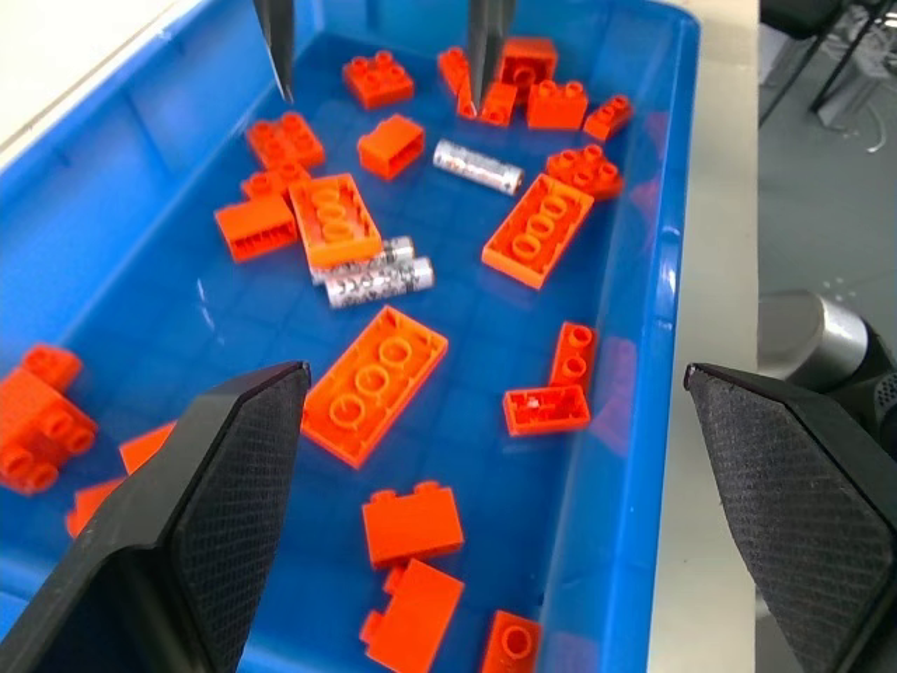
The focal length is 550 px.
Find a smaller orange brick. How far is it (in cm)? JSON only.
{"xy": [512, 651], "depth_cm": 16.0}
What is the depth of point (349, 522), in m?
0.184
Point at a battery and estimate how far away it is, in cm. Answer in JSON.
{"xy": [453, 157], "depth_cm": 27.2}
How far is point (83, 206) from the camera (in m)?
0.205
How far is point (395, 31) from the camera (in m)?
0.323
